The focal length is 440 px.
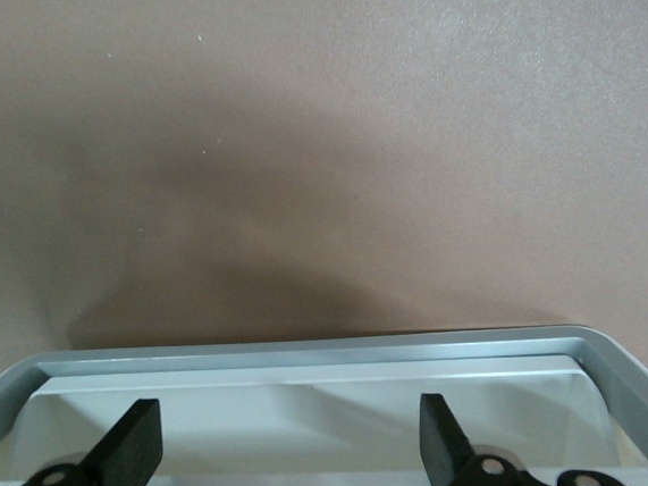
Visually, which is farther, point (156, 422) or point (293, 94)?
point (293, 94)

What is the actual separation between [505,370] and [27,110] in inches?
9.31

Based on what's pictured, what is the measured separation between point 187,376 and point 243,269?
0.185ft

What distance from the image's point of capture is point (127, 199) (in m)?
0.200

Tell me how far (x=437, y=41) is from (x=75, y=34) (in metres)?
0.145

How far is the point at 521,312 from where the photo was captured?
0.204 m

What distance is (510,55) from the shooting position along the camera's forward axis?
16.7cm

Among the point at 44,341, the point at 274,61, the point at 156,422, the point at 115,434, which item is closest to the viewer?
the point at 115,434

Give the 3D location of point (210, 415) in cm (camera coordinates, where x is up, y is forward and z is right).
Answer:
(-8.0, 20.3, -5.3)

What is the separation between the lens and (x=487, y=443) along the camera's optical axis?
0.651ft

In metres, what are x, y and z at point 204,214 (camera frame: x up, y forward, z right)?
(0.013, 0.200, -0.054)

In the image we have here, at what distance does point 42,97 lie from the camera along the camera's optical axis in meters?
0.186

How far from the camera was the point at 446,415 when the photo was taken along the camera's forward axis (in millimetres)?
132

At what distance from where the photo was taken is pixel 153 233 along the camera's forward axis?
0.205 meters

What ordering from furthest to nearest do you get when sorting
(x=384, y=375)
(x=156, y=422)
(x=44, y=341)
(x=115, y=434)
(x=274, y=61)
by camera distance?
(x=44, y=341), (x=384, y=375), (x=274, y=61), (x=156, y=422), (x=115, y=434)

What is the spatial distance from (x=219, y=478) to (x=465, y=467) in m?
0.073

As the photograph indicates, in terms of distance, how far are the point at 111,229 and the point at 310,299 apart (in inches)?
3.91

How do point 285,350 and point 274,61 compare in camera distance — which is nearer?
point 274,61

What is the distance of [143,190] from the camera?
0.649 ft

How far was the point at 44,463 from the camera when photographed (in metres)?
0.194

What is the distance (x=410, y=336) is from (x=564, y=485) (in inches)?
4.48

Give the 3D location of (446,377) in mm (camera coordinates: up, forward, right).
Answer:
(-58, 191, 53)

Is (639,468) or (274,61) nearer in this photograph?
(639,468)
